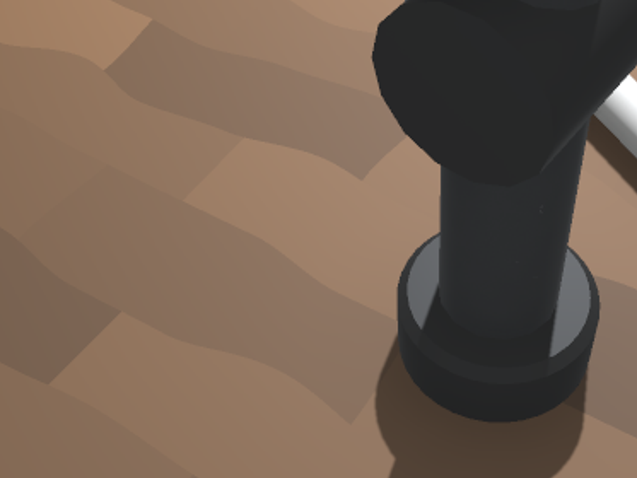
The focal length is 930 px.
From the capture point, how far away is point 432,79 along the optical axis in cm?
24.1

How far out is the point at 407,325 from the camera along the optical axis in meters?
0.339

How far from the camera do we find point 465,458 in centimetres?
33.8

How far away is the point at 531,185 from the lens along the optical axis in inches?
10.52

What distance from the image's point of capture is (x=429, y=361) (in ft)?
1.087

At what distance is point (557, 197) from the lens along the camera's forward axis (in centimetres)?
27.6

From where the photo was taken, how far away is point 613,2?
23.2 centimetres
